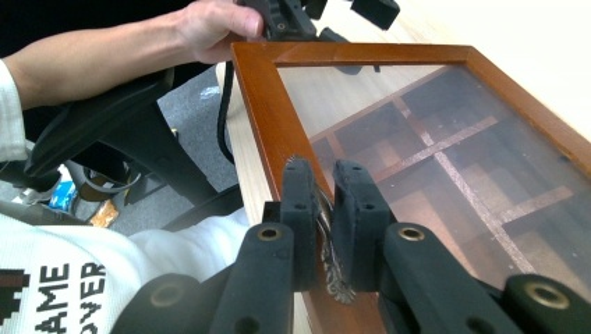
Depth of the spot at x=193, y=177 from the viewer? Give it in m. It's 0.52 meters away.
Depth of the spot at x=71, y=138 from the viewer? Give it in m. It's 0.39 meters away.
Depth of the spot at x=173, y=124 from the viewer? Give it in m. It's 1.72 meters away.
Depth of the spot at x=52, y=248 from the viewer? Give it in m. It's 0.33 meters away.
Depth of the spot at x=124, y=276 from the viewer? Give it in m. It's 0.33 meters away.
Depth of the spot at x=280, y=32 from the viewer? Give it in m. It's 0.23 meters away.
